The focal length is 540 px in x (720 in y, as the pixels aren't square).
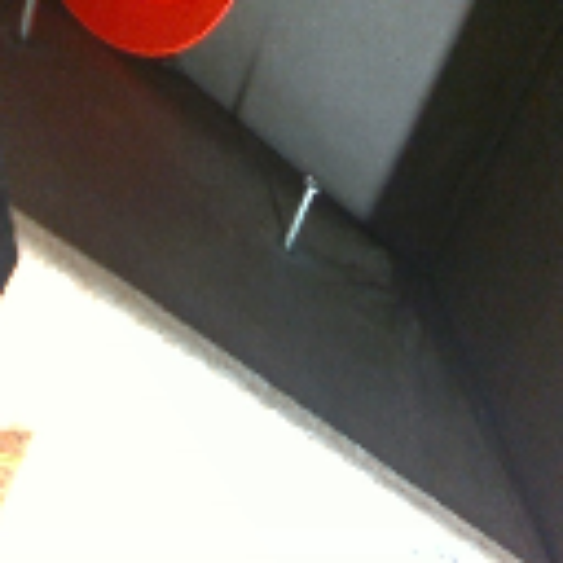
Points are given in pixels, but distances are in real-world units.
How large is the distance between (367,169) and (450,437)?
15.6 cm

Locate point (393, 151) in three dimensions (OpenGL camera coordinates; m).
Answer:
(0.069, 0.060, -0.338)

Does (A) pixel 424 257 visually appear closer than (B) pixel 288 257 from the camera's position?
No

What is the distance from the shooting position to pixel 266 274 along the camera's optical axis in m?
0.215

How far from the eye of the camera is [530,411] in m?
0.240

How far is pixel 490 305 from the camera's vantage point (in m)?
0.288

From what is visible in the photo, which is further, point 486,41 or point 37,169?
point 486,41

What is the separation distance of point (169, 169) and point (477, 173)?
0.662 feet

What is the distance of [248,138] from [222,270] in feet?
0.445

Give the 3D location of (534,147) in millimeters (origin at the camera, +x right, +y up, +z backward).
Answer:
(138, 54, -300)

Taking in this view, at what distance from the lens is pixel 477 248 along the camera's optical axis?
315mm

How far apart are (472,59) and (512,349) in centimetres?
13.9

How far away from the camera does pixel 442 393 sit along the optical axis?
0.803 ft

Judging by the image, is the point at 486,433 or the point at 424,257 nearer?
the point at 486,433

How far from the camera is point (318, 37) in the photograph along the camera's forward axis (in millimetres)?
320

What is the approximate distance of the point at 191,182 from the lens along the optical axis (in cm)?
22.8

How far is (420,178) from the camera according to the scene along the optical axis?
1.124ft

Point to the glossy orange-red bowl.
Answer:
[147,19]
